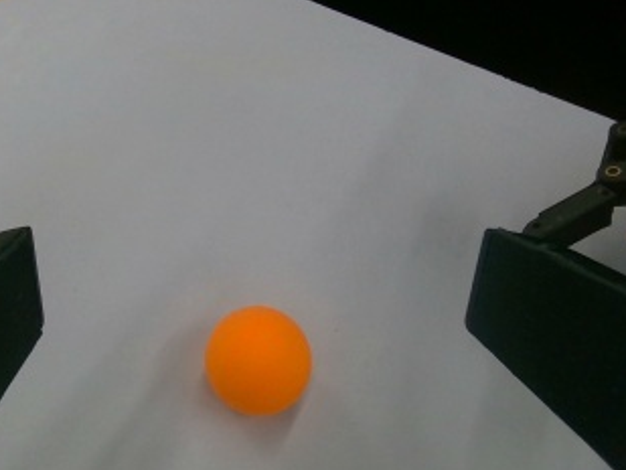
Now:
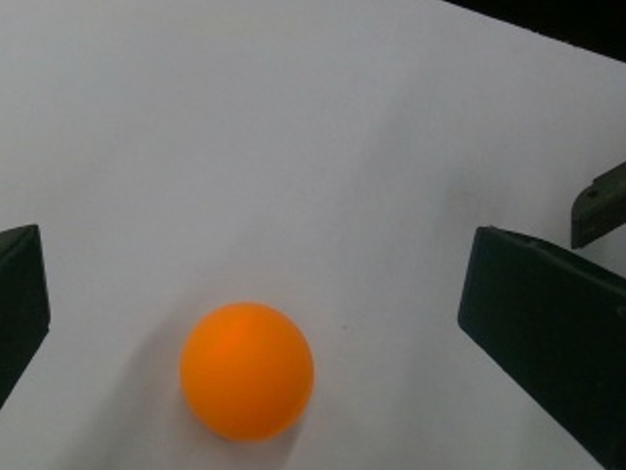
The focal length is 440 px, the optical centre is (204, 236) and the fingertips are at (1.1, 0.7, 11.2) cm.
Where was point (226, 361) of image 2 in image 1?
[244, 352]
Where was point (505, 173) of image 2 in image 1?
[474, 203]
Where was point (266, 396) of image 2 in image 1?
[275, 379]
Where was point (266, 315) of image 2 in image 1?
[274, 316]
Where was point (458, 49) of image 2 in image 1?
[439, 92]
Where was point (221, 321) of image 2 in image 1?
[239, 321]
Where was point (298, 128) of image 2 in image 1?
[298, 157]
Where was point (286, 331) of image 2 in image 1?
[291, 330]
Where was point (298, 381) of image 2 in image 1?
[300, 369]
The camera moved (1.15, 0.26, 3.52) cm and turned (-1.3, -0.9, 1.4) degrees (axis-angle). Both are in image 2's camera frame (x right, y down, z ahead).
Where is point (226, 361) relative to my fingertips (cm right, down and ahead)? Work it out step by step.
Same point in image 1: (244, 352)
Lens distortion: small
With the camera's turn undone = (244, 352) rotated by (1.3, 0.9, -1.4) degrees = (253, 340)
Disparity in x = 253 - 226 = 27 px
Pixels from centre = 253 - 204 = 49 px
Depth = (focal length * move right - pixels from centre * move ahead) / disparity = (440 * 1.15 - 49 * 3.52) / 27 = (506 - 172.48) / 27 = 333.52 / 27 = 12.4 cm
Right of the camera = (x - centre x) * depth / focal length = (226 - 204) * 12.4 / 440 = 0.6 cm
Down from the camera = (y - centre y) * depth / focal length = (361 - 236) * 12.4 / 440 = 3.5 cm
From the fingertips = (right, down, depth) - fingertips = (0.6, 3.5, 12.4) - (1.1, 0.7, 11.2) = (-0.5, 2.8, 1.2) cm
Is that point where the fingertips would close? no
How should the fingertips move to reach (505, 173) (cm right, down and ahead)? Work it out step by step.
Same point in image 1: (474, 203)
Lens distortion: small
With the camera's turn undone = (474, 203) rotated by (1.3, 0.9, -1.4) degrees = (483, 186)
Disparity in x = 483 - 505 = -22 px
Pixels from centre = 483 - 204 = 279 px
Depth = (focal length * move right - pixels from centre * move ahead) / disparity = (440 * 1.15 - 279 * 3.52) / (-22) = (506 - 982.08) / (-22) = -476.08 / (-22) = 21.6 cm
Right of the camera = (x - centre x) * depth / focal length = (505 - 204) * 21.6 / 440 = 14.8 cm
Down from the camera = (y - centre y) * depth / focal length = (173 - 236) * 21.6 / 440 = -3.1 cm
From the fingertips = (right, down, depth) - fingertips = (14.8, -3.1, 21.6) - (1.1, 0.7, 11.2) = (13.7, -3.8, 10.4) cm
Is that point where the fingertips would close? no
